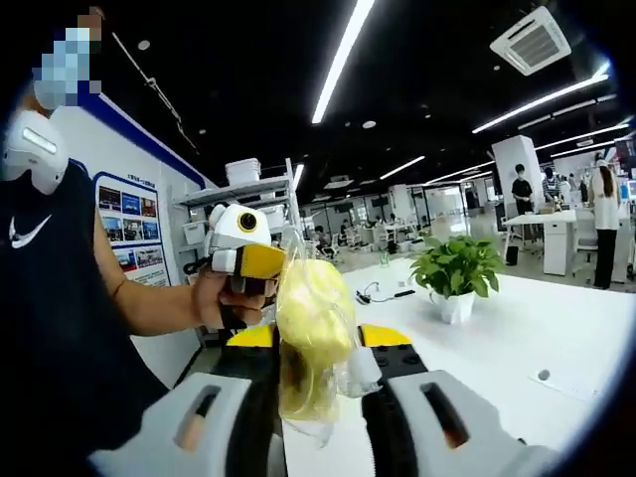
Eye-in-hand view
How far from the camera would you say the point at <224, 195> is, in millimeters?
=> The point at <224, 195> has a depth from the camera of 2295 millimeters.
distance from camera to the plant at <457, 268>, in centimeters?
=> Measured from the camera, the plant at <457, 268> is 56.0 centimeters away.
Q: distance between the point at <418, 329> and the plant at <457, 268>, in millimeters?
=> A straight line from the point at <418, 329> to the plant at <457, 268> would be 273 millimeters long.
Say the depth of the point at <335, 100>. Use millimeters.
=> Seen from the camera, the point at <335, 100> lies at a depth of 2420 millimeters.
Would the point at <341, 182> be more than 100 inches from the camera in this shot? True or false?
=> true
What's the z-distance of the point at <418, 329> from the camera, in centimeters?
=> The distance from the camera to the point at <418, 329> is 66.0 centimeters.
